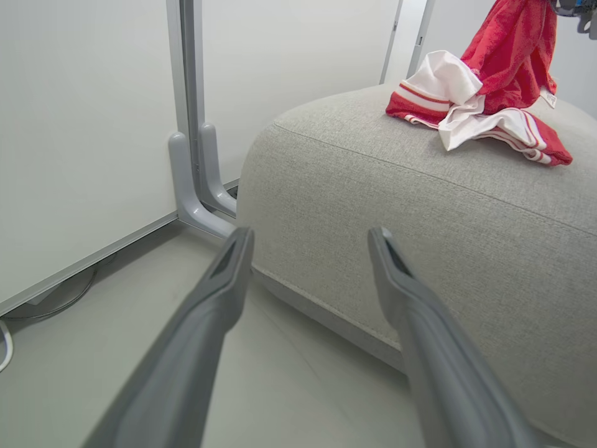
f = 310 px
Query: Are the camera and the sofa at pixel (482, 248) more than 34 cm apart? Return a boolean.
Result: False
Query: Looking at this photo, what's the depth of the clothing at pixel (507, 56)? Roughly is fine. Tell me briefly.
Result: Depth: 33 cm.
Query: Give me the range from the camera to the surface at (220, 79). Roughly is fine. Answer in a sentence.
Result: It's 62 cm away.
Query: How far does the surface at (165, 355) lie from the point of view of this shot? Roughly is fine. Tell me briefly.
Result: 6 cm or so.
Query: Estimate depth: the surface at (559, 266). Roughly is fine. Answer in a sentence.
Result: I'd estimate 24 cm.
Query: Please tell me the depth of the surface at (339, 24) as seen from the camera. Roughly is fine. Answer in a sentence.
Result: That's 89 cm.
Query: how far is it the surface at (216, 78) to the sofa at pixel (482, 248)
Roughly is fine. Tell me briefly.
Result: Straight line: 57 cm.
